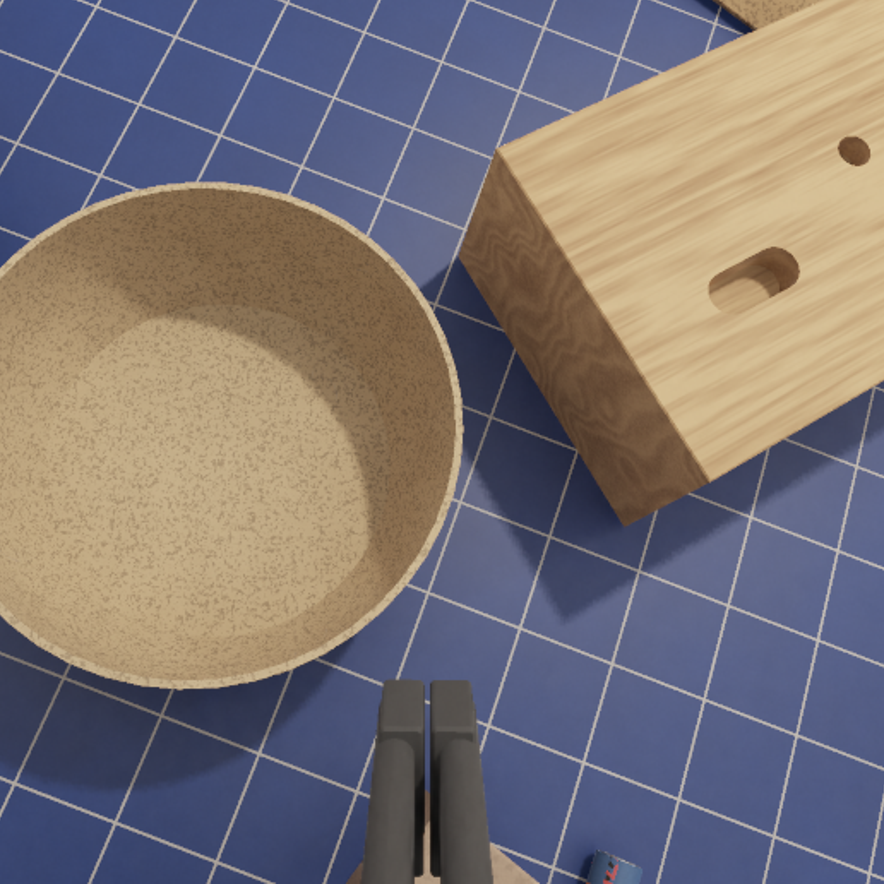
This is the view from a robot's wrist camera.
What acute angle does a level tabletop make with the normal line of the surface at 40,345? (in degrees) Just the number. 19
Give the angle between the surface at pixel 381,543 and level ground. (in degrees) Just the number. 61
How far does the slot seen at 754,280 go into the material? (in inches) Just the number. 0.5
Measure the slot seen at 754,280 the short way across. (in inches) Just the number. 0.5
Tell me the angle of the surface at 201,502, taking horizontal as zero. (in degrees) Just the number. 0
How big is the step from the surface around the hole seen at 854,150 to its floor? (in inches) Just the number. 0.4
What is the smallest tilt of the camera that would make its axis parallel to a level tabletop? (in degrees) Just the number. 73
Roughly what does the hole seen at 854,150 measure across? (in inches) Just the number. 0.4
